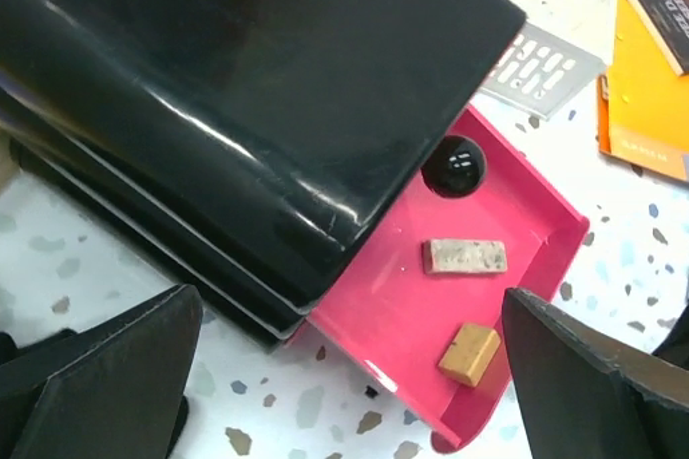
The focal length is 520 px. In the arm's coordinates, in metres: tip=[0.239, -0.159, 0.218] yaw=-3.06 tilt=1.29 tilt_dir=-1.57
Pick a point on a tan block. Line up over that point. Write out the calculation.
Tan block: at (467, 357)
Going straight down, the gripper lands at: (272, 387)
Offset right in the image: about 0.097 m
Offset up in the image: about 0.009 m
Image right, in the arm's axes = (cos(yaw), sin(yaw)) = (cos(-3.06), sin(-3.06)) = (-0.997, -0.082)
Image up, in the arm's axes = (-sin(yaw), cos(yaw)) = (0.082, -0.997)
Move = offset right * image right + offset up * image up = 0.097 * (-0.997, -0.082) + 0.009 * (0.082, -0.997) = (-0.096, -0.017) m
New position = tip + move = (0.239, -0.159) + (-0.096, -0.017) = (0.143, -0.176) m
Distance to move = sqrt((-0.096)^2 + (-0.017)^2) = 0.097 m
Lined up before the move (within 0.02 m)? 0.097 >= 0.02, so no
